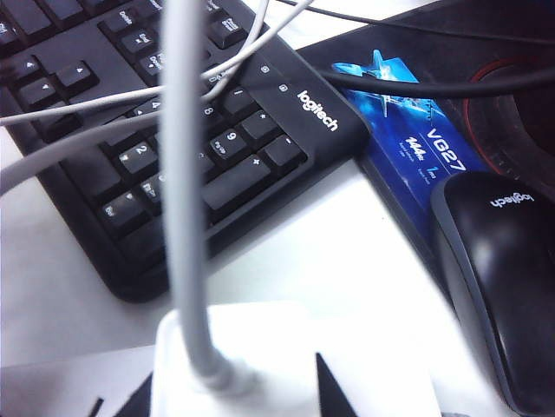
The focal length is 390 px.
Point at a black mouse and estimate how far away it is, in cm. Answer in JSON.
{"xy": [494, 226], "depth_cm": 17.1}
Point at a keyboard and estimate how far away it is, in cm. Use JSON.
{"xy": [280, 128], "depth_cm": 19.9}
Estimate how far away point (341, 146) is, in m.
0.201
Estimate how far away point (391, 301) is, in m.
0.189
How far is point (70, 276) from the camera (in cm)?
18.2
